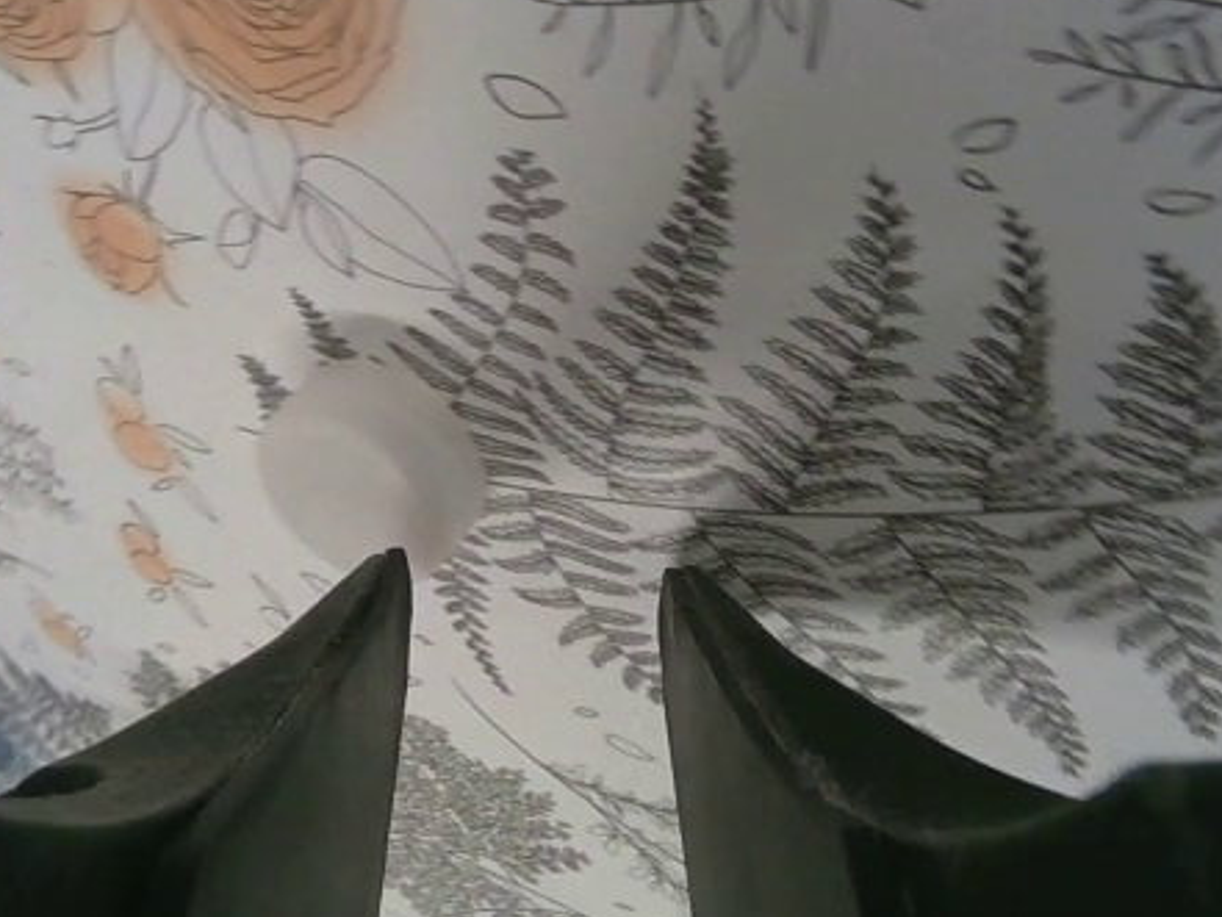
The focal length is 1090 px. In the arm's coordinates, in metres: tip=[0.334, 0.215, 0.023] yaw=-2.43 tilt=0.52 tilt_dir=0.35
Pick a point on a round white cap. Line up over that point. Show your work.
Round white cap: pixel (369, 472)
Where the gripper would land: (564, 539)
Offset right in the image: about -0.029 m
Offset up in the image: about 0.004 m
Image right, in the arm's axes = (cos(yaw), sin(yaw)) = (cos(-2.43), sin(-2.43)) = (-0.757, -0.653)
Image up, in the arm's axes = (-sin(yaw), cos(yaw)) = (0.653, -0.757)
Move = offset right * image right + offset up * image up = -0.029 * (-0.757, -0.653) + 0.004 * (0.653, -0.757) = (0.025, 0.016) m
New position = tip + move = (0.334, 0.215) + (0.025, 0.016) = (0.359, 0.231) m
Length of the move = sqrt(0.025^2 + 0.016^2) = 0.030 m
Lined up already (within 0.02 m)? 0.030 >= 0.02, so no
